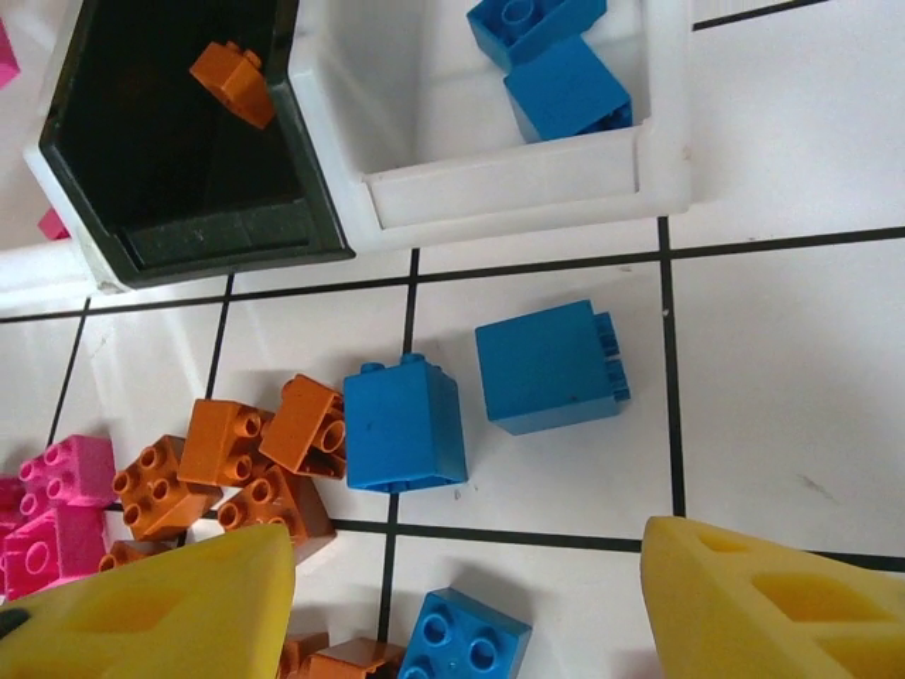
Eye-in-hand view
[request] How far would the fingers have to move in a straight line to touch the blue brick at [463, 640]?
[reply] ~9.3 cm.
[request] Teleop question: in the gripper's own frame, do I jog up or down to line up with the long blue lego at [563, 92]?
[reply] Up.
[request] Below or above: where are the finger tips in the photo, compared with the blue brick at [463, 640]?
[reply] Above.
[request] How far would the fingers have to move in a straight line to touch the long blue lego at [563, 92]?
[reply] ~16.5 cm.
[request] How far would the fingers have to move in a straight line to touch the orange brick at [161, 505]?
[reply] ~17.9 cm.
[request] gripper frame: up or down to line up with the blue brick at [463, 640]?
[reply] Down.
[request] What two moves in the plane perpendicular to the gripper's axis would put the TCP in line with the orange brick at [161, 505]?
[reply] 11.9 cm to the left, 8.5 cm down.
